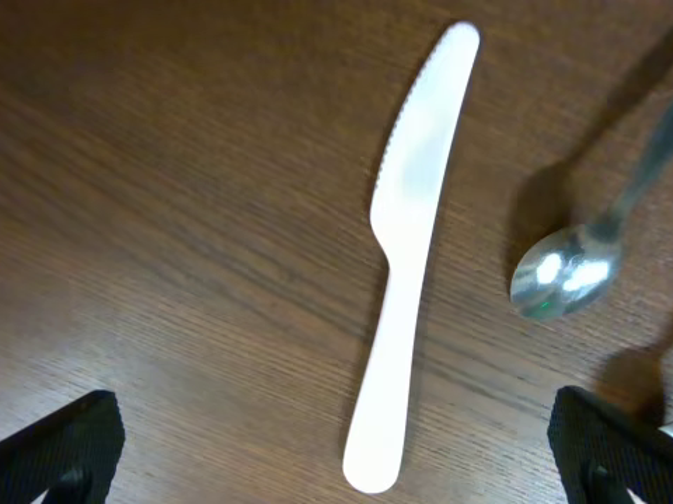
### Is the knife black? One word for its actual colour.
White

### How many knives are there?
Just one.

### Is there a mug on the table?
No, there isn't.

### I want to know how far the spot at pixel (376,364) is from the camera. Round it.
7 inches

